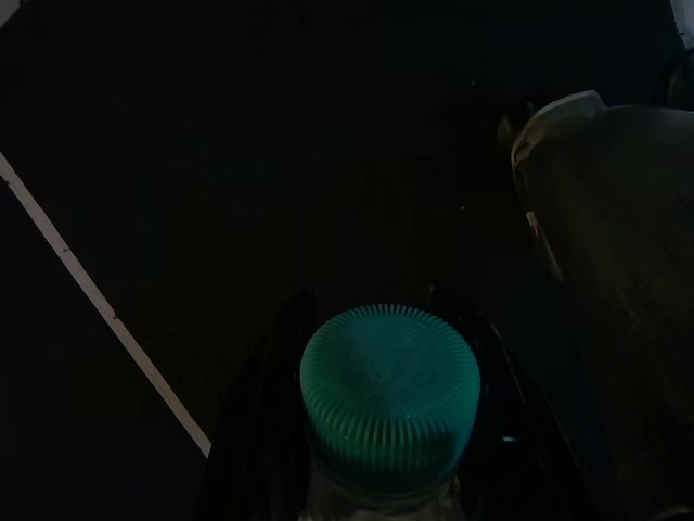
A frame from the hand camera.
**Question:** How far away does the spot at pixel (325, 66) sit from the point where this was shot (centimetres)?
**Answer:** 42.5 centimeters

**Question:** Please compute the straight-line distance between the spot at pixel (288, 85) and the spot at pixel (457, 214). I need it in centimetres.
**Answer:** 21.4 centimeters

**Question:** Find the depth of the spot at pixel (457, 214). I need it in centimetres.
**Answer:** 43.4 centimeters

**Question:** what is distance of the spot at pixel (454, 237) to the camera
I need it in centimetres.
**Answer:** 43.7 centimeters

